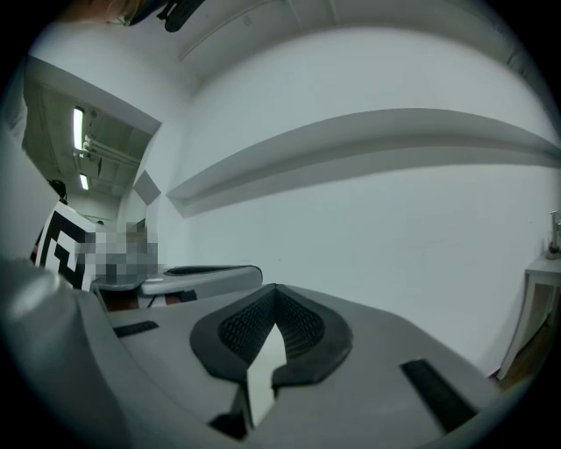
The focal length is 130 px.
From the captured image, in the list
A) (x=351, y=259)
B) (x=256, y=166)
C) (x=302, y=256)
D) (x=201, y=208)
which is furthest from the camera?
(x=201, y=208)

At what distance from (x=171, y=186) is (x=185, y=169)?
177mm

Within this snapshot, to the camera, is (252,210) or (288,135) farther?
(252,210)

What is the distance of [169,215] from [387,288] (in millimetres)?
1238

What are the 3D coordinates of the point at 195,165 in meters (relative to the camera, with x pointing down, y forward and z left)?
(-0.304, 0.610, 0.456)

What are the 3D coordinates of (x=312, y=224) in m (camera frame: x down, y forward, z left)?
(0.012, 0.495, -0.121)

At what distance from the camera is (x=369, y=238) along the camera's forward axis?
0.407 m

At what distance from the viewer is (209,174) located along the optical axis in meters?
0.611

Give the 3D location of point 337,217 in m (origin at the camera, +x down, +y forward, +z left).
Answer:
(-0.014, 0.462, -0.206)

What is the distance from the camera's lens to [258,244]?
0.575 meters

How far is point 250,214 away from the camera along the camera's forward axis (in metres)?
0.615

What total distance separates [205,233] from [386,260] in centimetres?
88.5

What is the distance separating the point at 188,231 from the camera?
0.808 meters

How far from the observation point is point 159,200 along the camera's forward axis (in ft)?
2.309

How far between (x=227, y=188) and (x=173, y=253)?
0.596 metres

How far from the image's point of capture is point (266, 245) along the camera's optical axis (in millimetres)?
559

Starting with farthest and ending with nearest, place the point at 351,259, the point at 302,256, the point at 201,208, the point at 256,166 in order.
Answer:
the point at 201,208
the point at 256,166
the point at 302,256
the point at 351,259

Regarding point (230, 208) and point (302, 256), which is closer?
point (302, 256)

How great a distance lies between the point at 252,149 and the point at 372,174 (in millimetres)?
475

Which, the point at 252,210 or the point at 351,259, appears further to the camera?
the point at 252,210

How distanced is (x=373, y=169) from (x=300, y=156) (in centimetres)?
31.1

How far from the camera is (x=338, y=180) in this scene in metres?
0.477

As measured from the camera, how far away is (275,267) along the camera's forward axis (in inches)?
20.80
